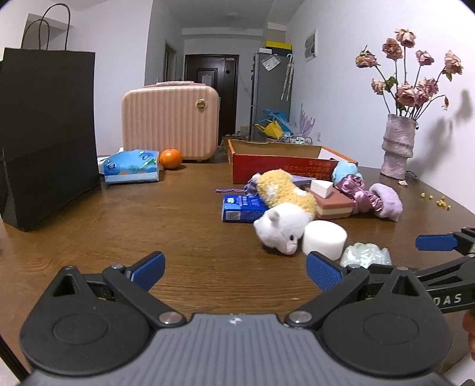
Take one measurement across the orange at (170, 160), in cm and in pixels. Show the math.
Physical span ~ 5.7 cm
Endpoints: (170, 148), (170, 169)
Span in pixels = 169 - 148 = 21 px
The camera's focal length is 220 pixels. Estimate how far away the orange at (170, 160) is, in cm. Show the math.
Depth = focal length * physical span / span in pixels = 220 * 5.7 / 21 = 59.7 cm
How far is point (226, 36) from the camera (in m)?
3.83
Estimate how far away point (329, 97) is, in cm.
172.0
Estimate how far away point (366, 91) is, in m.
1.14
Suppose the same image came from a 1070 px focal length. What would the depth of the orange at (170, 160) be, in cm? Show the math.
Depth = focal length * physical span / span in pixels = 1070 * 5.7 / 21 = 290.4 cm
